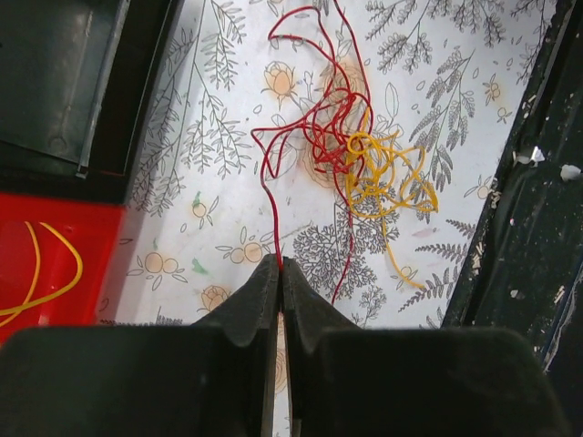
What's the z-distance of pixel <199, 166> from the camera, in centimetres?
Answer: 21.2 cm.
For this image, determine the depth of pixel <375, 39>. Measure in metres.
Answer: 0.212 m.
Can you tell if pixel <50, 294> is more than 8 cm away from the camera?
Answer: Yes.
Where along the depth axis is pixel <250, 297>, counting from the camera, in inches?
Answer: 3.8 in.
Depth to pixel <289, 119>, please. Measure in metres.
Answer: 0.214 m.
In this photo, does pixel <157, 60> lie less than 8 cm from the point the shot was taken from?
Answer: No.
